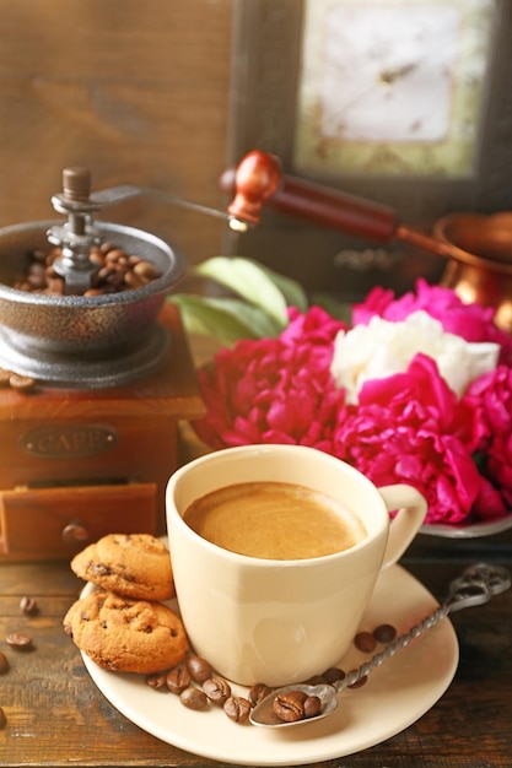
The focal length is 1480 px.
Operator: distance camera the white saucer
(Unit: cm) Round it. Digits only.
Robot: 54
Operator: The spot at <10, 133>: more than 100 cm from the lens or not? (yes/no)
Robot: no
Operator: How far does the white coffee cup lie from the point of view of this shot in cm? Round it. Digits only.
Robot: 54
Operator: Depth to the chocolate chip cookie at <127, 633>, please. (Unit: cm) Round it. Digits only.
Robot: 56
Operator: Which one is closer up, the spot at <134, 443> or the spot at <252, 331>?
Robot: spot at <134, 443>
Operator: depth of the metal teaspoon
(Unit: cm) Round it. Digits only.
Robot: 62
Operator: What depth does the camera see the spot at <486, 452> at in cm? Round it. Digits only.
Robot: 67
